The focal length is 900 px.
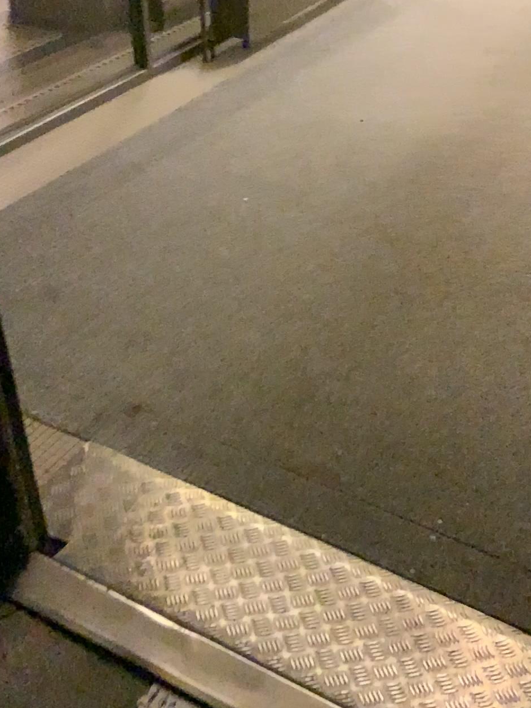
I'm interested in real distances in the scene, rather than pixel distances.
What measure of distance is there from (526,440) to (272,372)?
0.60 m

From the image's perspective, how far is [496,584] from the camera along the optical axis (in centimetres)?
165

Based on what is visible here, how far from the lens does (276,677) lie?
57.0 inches

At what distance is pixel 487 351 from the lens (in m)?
2.20

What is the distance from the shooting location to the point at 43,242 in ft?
8.63

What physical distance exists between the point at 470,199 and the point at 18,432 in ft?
5.73

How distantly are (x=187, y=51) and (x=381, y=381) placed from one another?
231cm

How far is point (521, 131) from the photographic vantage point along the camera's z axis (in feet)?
10.5

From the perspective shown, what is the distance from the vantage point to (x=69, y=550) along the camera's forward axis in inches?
65.8

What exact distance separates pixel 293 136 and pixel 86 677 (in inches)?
87.2

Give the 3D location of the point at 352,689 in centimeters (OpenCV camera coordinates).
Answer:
(14, 53, 144)

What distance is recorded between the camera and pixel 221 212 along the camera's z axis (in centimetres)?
276

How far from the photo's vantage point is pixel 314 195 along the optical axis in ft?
9.31

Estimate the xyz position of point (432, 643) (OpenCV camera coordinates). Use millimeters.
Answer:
(281, 484, 1524)

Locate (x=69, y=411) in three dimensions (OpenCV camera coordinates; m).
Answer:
(-0.44, 0.13, 2.04)

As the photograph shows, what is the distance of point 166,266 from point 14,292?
415 mm

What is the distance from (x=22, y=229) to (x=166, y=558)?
4.54 ft

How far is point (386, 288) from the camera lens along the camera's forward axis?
2422 mm
